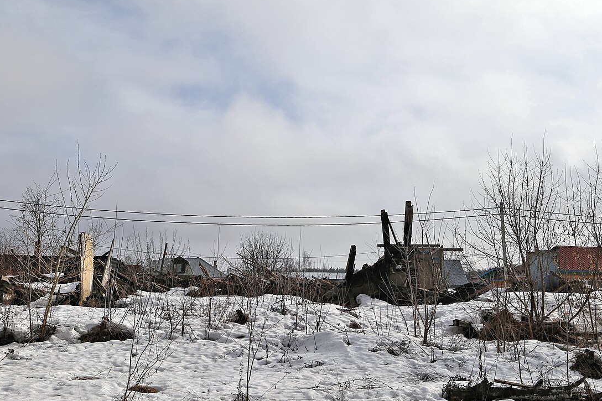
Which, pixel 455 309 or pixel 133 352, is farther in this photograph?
pixel 455 309

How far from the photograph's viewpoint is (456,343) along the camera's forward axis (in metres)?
10.3

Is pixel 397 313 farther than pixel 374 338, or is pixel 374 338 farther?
pixel 397 313

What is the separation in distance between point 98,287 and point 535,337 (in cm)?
1190

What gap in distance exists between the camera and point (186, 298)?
1465cm

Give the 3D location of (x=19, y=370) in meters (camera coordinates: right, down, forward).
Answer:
(-4.87, 2.95, 8.02)

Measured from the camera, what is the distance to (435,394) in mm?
6733

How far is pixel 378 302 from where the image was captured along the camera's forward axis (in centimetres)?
1537

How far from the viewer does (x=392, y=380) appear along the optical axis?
7.85 meters

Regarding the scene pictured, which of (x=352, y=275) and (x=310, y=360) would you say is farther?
(x=352, y=275)

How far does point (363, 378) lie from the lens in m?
7.92

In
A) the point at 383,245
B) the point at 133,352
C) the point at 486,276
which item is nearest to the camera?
the point at 133,352

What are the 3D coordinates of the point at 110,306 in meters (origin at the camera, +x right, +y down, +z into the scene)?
(-5.15, 2.88, 12.59)

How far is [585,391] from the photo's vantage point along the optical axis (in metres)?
6.15

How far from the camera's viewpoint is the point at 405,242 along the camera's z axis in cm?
1313

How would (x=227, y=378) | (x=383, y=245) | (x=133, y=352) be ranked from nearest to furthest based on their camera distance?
(x=227, y=378), (x=133, y=352), (x=383, y=245)

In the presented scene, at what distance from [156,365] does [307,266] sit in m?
12.8

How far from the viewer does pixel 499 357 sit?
915cm

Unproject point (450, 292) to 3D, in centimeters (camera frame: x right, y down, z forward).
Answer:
(465, 287, 1473)

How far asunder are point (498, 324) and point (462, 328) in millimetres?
2138

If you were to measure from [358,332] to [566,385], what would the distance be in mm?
5041

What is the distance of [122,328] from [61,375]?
3475 mm

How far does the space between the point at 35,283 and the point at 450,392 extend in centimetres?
1117
